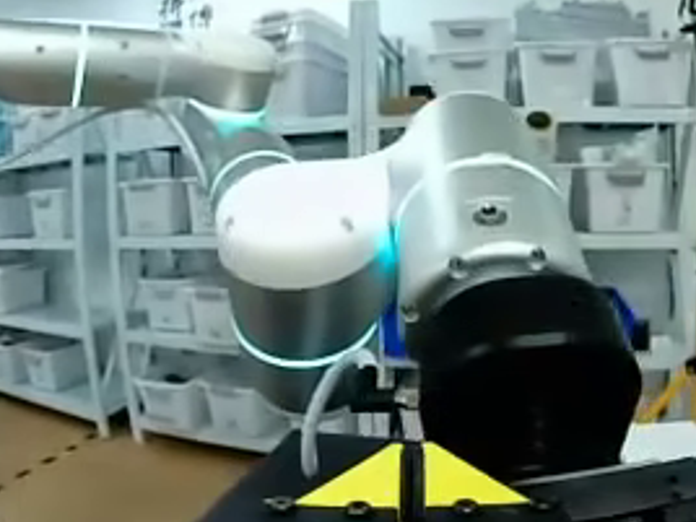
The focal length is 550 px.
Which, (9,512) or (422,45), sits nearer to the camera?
(9,512)

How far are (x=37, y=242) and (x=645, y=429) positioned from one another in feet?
8.903

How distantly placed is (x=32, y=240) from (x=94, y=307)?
477 millimetres

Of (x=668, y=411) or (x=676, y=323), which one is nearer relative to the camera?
(x=668, y=411)

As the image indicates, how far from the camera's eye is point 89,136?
2387 millimetres

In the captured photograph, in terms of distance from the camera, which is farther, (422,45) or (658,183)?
(422,45)

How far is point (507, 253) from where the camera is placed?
22.3 cm

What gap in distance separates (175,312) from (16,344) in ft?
4.425

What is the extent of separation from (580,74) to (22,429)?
120.10 inches

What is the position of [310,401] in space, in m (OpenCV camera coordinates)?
(-0.026, 0.093, 0.356)

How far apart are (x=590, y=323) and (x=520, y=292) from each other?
2.4cm

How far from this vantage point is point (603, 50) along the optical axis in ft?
5.443

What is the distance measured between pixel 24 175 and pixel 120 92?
3.133 meters

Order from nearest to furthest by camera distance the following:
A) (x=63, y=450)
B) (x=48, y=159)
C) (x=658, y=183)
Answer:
(x=658, y=183)
(x=63, y=450)
(x=48, y=159)

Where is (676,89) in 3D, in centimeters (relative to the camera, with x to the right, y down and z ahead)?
(106.8, -57.0, 150.7)

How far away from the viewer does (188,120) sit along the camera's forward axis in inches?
24.51

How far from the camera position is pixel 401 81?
2.276m

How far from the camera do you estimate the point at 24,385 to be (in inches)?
108.58

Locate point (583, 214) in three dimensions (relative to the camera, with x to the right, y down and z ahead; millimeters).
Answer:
(777, -156, 1699)

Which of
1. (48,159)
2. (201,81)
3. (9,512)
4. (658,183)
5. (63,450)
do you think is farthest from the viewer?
(48,159)

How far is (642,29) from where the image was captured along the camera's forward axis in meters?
1.942

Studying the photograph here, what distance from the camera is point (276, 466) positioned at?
659 millimetres

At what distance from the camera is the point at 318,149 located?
2.414 meters
